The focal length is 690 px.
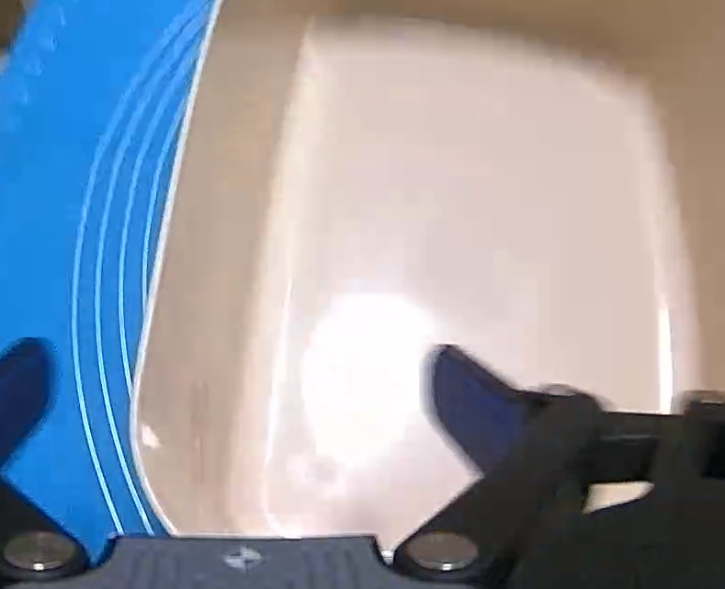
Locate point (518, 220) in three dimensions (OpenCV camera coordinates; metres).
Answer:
(0.069, -0.031, 0.294)

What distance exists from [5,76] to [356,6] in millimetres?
189

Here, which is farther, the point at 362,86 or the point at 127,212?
the point at 362,86

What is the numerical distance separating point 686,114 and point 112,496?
29.9 centimetres

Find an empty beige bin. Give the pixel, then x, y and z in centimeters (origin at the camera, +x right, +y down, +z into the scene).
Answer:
(519,158), at (7.4, -6.1, 30.8)

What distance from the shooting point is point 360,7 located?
0.330 meters

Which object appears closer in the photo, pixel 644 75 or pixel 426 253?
pixel 426 253

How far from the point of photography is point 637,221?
0.298 metres

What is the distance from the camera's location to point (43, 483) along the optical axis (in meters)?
0.229

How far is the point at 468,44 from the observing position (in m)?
0.338

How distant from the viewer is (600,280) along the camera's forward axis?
284mm

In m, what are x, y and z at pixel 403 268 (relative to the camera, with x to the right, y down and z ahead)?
(0.017, -0.010, 0.279)

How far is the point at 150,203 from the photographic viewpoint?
0.930ft

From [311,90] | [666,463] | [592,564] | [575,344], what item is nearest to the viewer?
[592,564]

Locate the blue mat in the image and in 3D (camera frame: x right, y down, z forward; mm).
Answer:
(60,140), at (-141, -71, 294)

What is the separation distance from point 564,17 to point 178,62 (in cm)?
20.5

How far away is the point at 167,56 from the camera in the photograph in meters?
0.321

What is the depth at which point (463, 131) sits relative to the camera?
312mm

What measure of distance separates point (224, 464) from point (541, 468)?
170 mm
